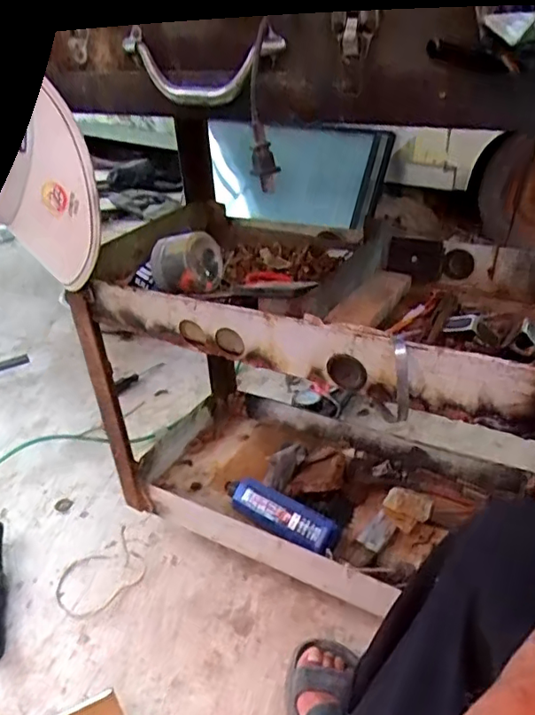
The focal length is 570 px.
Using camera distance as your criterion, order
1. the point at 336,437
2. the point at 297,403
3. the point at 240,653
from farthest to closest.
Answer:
1. the point at 297,403
2. the point at 336,437
3. the point at 240,653

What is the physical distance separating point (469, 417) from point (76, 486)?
0.824m

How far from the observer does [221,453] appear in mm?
1064

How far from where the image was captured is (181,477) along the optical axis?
1018 millimetres

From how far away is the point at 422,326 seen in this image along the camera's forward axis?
0.679m

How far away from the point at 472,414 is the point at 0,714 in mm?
742

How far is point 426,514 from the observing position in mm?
868

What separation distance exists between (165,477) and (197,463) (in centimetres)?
6.4

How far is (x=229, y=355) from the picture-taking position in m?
0.680

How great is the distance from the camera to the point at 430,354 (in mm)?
532

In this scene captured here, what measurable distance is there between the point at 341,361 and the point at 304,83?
26.2cm

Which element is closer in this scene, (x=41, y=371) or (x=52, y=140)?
(x=52, y=140)

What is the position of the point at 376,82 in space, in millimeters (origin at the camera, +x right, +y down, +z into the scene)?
(99, -249, 513)

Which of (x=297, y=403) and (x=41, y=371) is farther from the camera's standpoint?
(x=41, y=371)

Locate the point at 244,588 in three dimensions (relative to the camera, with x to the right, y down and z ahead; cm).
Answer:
(-3.7, 36.7, 90.2)

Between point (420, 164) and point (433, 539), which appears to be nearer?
point (433, 539)

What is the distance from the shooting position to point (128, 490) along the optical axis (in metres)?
0.941

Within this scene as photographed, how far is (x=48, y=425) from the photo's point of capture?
1.291m

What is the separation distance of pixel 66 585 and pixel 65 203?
2.059 ft

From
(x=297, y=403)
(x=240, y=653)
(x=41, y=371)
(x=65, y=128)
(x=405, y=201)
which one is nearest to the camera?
(x=65, y=128)

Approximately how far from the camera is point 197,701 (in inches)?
30.00

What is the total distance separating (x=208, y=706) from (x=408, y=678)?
41.0 centimetres

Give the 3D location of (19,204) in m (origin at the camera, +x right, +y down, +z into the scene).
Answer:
(-0.287, -0.177, 0.659)
